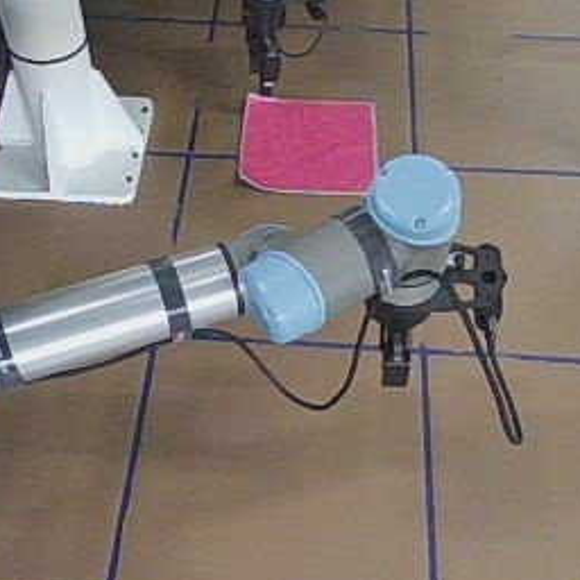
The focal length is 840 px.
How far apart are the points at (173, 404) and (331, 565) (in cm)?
31.9
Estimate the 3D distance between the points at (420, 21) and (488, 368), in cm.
86.7
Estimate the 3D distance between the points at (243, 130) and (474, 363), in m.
0.62
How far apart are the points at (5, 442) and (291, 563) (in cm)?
42.5
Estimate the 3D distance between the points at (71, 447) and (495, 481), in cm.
57.3
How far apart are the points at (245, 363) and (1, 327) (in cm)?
51.5
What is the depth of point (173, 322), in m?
0.79
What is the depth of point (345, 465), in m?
1.12
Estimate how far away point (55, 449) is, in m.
1.14
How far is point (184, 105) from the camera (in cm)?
156.2
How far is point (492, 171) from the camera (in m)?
1.46
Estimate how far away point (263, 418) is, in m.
1.17
